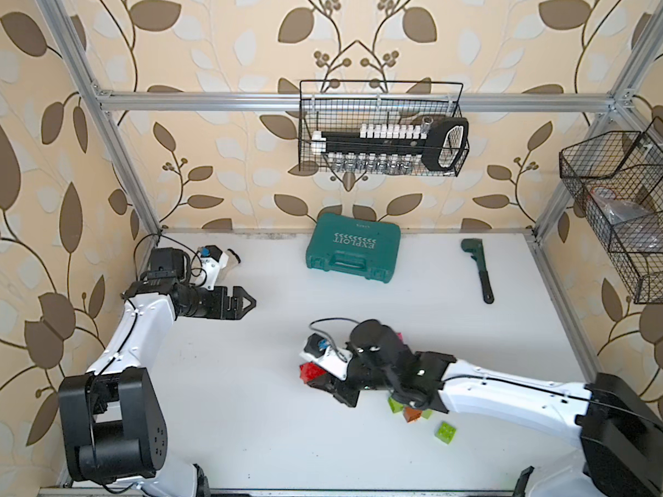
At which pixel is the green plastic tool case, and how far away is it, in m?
(357, 245), 1.129 m
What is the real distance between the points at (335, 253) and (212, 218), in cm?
41.2
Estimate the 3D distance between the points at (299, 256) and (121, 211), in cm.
49.6
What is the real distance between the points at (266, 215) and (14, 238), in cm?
64.2
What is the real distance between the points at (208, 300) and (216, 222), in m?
0.52
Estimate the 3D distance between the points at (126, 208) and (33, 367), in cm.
50.7
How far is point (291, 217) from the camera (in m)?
1.22
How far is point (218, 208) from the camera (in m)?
1.20
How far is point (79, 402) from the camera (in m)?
0.44
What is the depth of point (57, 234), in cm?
83.7
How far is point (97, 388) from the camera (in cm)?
47.2
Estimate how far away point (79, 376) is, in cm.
45.9
